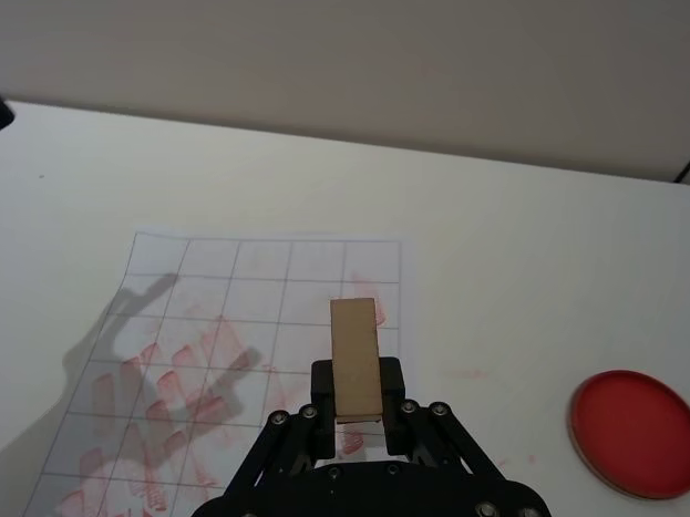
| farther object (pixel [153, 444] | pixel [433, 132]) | pixel [433, 132] |
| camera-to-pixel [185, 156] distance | 37.2 centimetres |
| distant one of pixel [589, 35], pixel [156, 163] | pixel [156, 163] |
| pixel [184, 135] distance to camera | 38.5 centimetres |
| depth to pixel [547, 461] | 24.1 centimetres |
